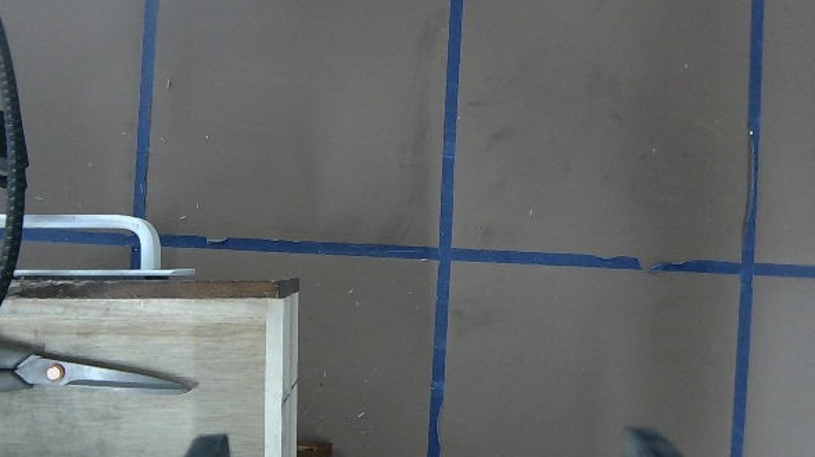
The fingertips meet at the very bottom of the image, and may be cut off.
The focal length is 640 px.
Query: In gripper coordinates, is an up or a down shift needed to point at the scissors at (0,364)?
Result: Move down.
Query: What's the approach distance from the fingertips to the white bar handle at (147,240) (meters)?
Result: 0.295m ahead.
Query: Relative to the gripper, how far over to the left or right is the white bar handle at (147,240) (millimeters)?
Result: 175mm to the left.
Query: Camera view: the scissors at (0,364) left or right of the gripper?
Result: The scissors at (0,364)? left.
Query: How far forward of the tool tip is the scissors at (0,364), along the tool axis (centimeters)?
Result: 20.3cm.
